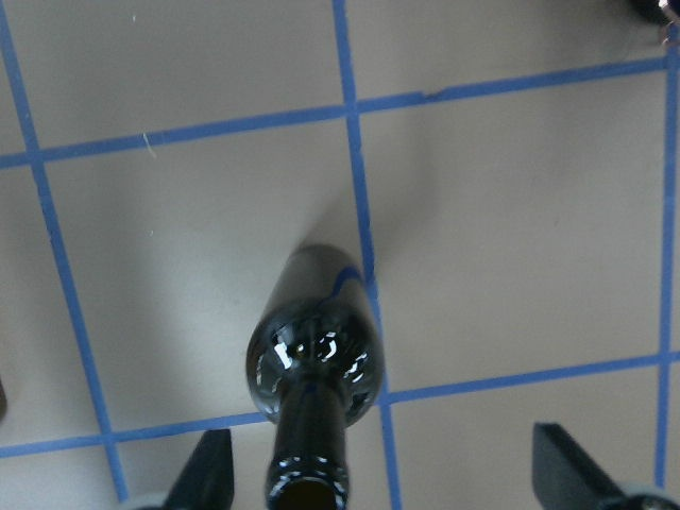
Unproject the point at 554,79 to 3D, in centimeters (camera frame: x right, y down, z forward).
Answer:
(15.5, -12.9, 36.5)

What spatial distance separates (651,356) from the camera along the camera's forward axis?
1.376ft

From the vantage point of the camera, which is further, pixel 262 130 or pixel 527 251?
pixel 527 251

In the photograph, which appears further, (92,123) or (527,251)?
(527,251)

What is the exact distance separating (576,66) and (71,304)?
43.3cm

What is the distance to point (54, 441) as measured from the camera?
1.382ft

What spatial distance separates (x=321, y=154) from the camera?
14.69 inches

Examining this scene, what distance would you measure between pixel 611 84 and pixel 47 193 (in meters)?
0.436

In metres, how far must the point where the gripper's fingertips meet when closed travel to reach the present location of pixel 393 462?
0.305

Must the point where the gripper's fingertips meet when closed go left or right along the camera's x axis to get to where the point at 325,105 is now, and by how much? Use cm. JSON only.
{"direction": "left", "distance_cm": 2.6}

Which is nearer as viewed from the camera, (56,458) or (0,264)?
(0,264)

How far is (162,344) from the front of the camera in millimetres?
404

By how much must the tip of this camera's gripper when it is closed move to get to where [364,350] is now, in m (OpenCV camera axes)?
(-0.002, -0.013, 0.077)

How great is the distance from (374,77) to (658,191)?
242 mm

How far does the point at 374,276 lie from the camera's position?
1.300 feet

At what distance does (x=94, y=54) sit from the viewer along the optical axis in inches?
13.87

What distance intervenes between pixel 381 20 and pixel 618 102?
0.189 m

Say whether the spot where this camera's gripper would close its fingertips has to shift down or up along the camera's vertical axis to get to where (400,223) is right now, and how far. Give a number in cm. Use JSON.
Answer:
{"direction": "up", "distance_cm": 8.2}

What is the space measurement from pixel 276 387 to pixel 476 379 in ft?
0.806

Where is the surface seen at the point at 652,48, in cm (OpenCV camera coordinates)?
(22.8, -15.1, 36.2)

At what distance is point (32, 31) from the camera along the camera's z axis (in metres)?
0.347

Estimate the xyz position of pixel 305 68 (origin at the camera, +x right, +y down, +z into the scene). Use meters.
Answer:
(-0.030, -0.134, 0.359)

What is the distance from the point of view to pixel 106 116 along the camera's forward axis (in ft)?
1.189

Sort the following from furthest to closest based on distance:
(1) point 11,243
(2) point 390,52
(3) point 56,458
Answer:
(3) point 56,458, (1) point 11,243, (2) point 390,52

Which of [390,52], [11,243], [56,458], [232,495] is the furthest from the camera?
[56,458]

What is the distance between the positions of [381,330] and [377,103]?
18.1 cm

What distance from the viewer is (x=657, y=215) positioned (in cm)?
39.2
